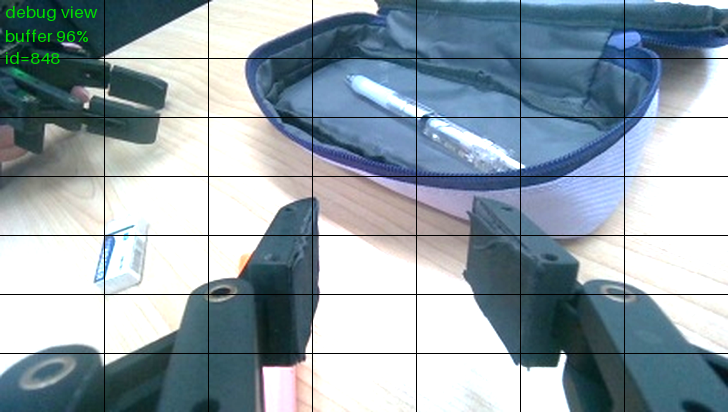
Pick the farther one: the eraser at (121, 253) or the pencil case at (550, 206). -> the eraser
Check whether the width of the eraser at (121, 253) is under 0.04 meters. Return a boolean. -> true
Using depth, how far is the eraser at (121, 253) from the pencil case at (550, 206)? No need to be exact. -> 0.20 meters
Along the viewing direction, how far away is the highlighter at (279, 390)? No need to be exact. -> 0.13 meters
